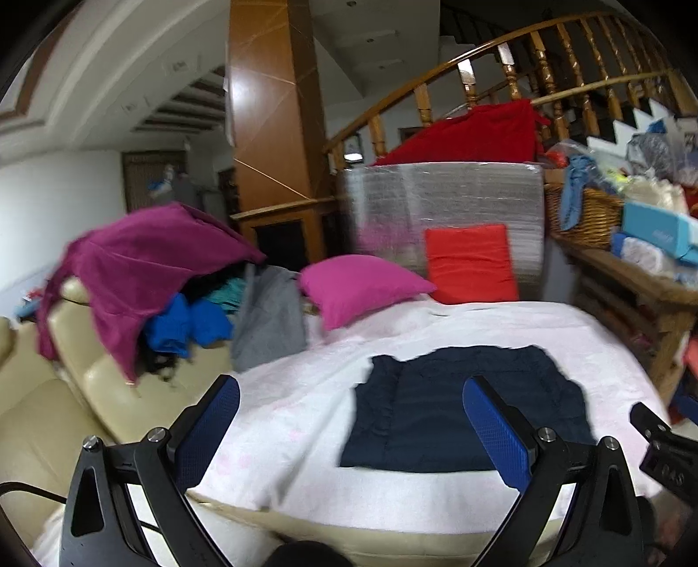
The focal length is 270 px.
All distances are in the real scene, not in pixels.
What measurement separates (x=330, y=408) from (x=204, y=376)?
0.377 meters

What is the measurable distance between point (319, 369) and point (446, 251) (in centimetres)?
76.4

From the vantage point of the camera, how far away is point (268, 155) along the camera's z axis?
42.29 inches

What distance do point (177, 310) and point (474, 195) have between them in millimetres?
1214

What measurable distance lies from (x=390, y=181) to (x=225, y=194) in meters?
4.489

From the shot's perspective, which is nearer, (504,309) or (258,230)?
(504,309)

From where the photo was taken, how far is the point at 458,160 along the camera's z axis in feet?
3.481

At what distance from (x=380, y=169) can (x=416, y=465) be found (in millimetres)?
1144

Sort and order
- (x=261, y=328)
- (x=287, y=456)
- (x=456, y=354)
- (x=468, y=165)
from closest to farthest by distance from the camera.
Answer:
1. (x=287, y=456)
2. (x=456, y=354)
3. (x=261, y=328)
4. (x=468, y=165)

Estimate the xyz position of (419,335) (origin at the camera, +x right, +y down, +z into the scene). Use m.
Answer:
(0.219, 0.160, 0.805)

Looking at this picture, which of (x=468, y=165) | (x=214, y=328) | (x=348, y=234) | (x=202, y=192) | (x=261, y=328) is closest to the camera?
(x=214, y=328)

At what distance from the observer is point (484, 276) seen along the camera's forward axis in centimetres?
101.4

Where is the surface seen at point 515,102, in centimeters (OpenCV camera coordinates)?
(78.3, -87.6, 88.3)

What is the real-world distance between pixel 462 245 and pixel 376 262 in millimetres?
454

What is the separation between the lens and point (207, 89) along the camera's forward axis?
251.4 centimetres

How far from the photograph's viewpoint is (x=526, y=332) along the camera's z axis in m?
0.695

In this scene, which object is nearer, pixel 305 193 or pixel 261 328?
pixel 261 328

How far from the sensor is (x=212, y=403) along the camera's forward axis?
8.5 centimetres

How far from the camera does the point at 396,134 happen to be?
3807mm

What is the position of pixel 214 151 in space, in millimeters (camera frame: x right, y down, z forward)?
(-2620, -2629, 4365)

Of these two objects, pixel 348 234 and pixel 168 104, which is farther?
pixel 168 104

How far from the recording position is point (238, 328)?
31.20 inches

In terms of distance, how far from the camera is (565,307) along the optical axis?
0.790 m
